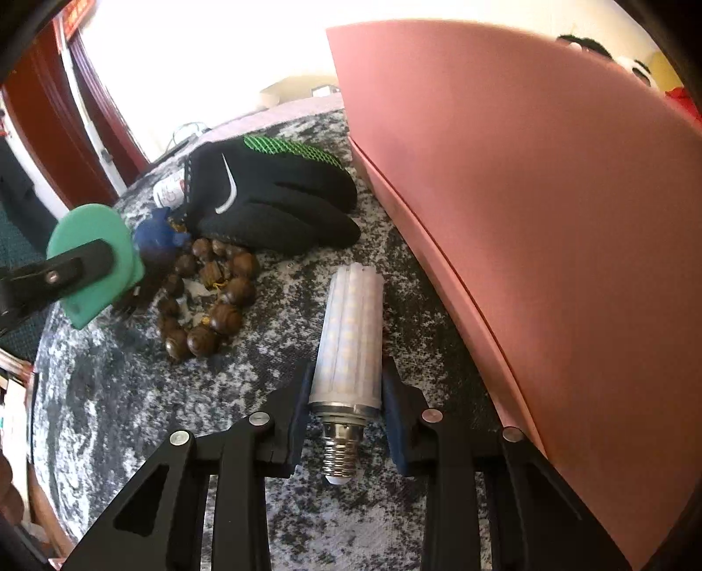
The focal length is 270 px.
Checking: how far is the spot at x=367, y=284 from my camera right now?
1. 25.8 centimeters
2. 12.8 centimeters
2
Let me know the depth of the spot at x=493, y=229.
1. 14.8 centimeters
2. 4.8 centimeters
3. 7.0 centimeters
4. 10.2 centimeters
3
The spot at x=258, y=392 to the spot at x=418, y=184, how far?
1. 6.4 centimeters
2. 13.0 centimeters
2
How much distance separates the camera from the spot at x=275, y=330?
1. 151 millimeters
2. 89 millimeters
1
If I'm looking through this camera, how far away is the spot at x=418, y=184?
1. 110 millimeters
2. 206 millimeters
1
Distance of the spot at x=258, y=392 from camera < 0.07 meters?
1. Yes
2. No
2
